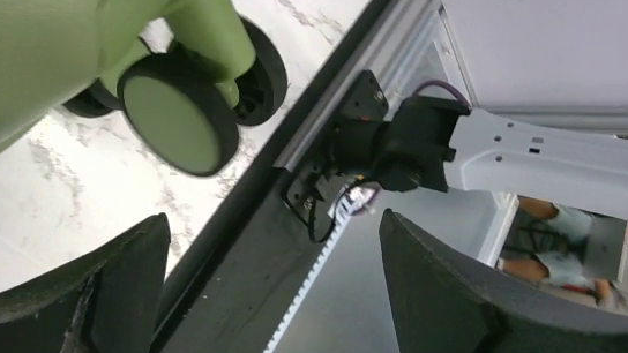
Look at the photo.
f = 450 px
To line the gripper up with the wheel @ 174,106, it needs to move 3.6 centimetres left.
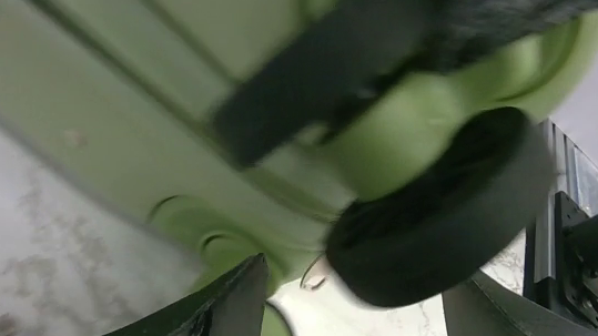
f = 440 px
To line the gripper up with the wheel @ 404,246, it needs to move 1.0 centimetres right.
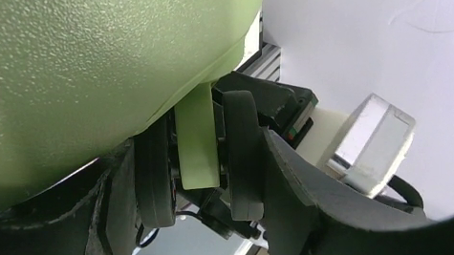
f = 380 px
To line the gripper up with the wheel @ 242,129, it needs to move 1.4 centimetres right.
